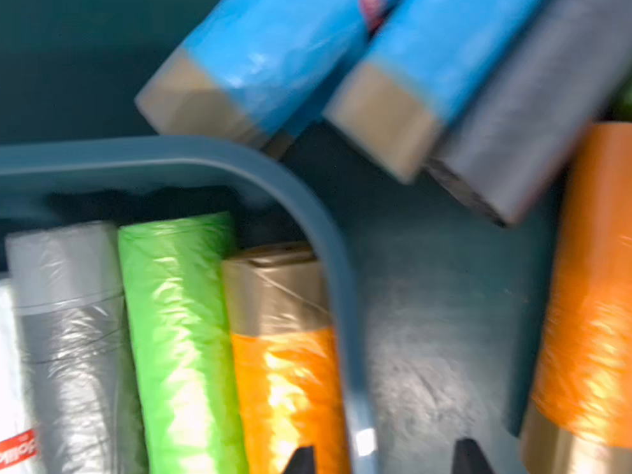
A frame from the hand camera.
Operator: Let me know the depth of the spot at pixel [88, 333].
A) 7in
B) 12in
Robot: A
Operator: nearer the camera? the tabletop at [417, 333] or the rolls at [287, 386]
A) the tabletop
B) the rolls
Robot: B
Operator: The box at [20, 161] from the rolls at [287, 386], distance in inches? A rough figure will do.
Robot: 4in.
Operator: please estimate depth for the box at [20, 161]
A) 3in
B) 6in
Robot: B
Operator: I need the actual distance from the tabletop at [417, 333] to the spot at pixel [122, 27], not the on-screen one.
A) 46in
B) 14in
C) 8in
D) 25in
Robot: C
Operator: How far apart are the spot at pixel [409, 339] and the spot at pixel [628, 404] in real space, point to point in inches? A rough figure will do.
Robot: 4in.
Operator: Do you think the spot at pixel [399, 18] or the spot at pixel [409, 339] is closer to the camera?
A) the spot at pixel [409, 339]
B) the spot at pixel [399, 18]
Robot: B
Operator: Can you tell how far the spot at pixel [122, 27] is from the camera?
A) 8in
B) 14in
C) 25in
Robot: A
